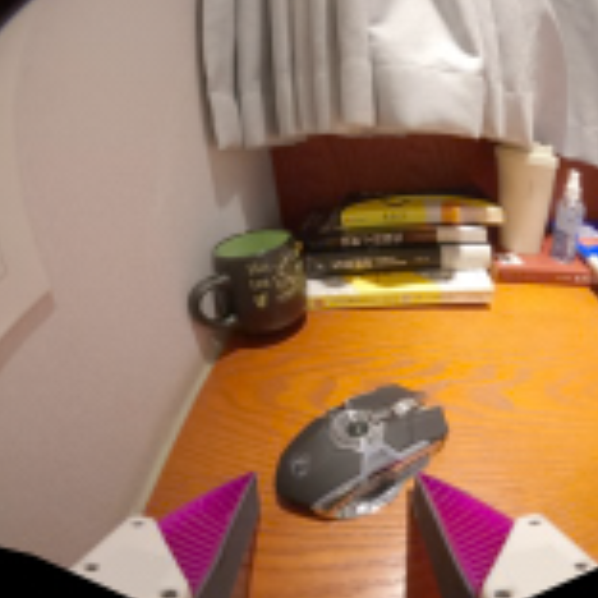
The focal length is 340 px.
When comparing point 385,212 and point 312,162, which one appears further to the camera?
point 312,162

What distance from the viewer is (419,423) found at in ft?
0.638

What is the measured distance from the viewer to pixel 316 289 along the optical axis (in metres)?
0.391

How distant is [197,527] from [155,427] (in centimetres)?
16.7

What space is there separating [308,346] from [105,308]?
0.649 ft

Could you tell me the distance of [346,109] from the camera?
0.276 m

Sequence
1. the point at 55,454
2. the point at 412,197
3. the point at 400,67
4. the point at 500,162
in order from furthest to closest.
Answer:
the point at 412,197 > the point at 500,162 > the point at 400,67 > the point at 55,454

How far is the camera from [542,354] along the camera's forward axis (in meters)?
0.257

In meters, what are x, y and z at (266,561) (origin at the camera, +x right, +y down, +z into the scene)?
(-0.024, 0.152, 0.152)

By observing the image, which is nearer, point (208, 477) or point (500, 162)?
point (208, 477)

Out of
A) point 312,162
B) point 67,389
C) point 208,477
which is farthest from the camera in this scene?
point 312,162

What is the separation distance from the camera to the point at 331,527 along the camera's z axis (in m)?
0.167

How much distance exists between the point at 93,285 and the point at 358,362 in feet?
0.749

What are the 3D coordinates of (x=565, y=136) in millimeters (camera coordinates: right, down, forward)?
(416, -293, 360)

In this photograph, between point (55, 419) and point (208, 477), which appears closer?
point (55, 419)

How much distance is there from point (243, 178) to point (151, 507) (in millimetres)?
392

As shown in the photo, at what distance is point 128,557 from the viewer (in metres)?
0.066

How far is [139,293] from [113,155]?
0.359 ft

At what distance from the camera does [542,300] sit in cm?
33.4

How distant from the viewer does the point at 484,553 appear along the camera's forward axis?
6.5cm

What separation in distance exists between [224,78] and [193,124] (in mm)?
78

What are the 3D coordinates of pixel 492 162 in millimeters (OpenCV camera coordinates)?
(300, -232, 442)

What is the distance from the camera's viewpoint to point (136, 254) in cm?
23.4
